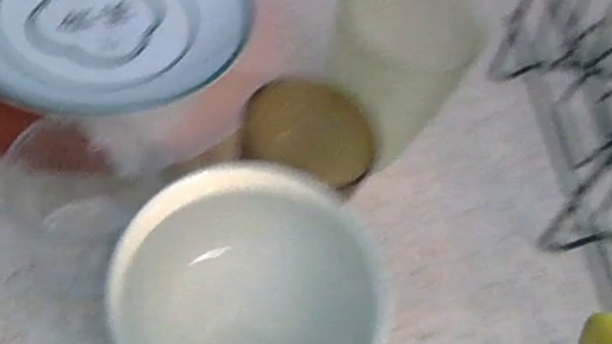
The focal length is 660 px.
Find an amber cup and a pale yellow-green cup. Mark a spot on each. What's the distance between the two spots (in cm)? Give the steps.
Amber cup: pixel (306, 129), depth ≈ 33.8 cm
Pale yellow-green cup: pixel (404, 48), depth ≈ 36.4 cm
Gap in the image plane ≈ 7.2 cm
Depth gap = 36.4 - 33.8 = 2.6 cm
Total distance = sqrt(gap in the image plane^2 + depth gap^2) = sqrt(7.2^2 + 2.6^2) = 7.7 cm
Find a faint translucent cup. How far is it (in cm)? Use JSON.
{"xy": [56, 177], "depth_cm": 36.3}
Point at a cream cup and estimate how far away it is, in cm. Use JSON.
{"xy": [246, 300], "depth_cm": 33.0}
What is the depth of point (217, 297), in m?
0.334
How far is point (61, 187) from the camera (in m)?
0.371
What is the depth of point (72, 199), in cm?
38.0
